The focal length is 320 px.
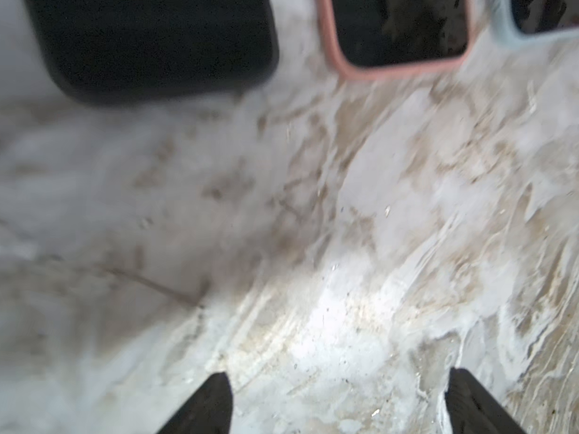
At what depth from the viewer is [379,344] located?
159 mm

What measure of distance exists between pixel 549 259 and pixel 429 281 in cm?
9.3

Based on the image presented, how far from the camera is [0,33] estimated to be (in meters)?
0.116

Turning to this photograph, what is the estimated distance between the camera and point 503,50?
0.155 metres

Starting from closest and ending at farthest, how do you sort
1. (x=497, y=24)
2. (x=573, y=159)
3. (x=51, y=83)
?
(x=51, y=83), (x=497, y=24), (x=573, y=159)

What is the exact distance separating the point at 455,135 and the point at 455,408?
122 millimetres

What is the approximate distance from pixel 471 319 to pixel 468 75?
128 millimetres

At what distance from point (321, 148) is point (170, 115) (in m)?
0.060

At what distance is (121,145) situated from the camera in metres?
0.126

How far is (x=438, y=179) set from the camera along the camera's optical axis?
0.155m

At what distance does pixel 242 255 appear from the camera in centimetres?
13.9

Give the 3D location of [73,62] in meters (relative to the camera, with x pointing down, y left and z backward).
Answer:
(-0.046, 0.067, -0.113)

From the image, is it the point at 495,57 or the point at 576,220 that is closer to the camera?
the point at 495,57

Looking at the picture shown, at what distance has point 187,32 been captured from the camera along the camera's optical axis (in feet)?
0.388

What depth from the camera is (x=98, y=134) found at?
0.124m

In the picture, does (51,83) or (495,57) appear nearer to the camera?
(51,83)

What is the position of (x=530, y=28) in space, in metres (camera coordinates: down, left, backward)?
(-0.093, -0.127, -0.147)

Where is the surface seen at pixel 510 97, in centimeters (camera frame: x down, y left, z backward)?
(-6.3, -12.4, -15.9)

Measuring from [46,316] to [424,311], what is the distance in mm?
161

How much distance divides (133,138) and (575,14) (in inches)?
9.02

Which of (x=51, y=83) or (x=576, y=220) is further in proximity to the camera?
(x=576, y=220)

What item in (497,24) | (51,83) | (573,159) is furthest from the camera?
(573,159)

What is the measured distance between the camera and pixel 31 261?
125 mm
